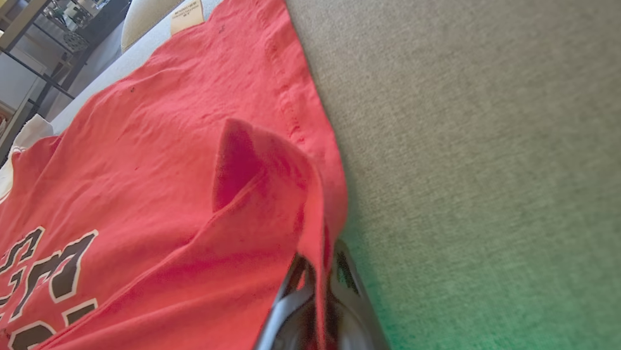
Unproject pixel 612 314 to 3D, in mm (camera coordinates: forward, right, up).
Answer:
(64, 70, -31)

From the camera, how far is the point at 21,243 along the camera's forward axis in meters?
0.219

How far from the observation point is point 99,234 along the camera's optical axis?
0.532ft

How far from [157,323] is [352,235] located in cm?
8.2

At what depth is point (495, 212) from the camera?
8.5 cm

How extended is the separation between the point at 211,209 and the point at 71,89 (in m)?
2.726

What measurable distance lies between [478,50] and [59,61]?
324.6 centimetres

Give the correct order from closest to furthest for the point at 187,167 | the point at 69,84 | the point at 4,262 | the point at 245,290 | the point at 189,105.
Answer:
the point at 245,290
the point at 187,167
the point at 189,105
the point at 4,262
the point at 69,84

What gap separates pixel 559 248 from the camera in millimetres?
75

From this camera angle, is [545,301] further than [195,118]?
No

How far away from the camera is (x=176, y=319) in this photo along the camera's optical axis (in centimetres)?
11.1

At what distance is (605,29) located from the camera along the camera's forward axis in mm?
93

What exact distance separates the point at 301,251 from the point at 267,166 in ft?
0.119

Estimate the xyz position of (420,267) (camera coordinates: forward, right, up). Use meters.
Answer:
(0.088, 0.032, -0.027)

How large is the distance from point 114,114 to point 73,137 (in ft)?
0.160

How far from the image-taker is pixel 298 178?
110 millimetres

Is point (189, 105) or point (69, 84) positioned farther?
point (69, 84)

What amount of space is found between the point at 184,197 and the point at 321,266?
8.5cm

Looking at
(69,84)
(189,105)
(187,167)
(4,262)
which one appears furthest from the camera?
(69,84)

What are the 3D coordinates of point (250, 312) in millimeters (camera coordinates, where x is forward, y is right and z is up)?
(102, -21, -47)

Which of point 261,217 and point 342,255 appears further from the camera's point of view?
point 261,217

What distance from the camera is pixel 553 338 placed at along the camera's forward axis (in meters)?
0.068

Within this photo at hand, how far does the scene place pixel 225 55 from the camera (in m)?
0.187
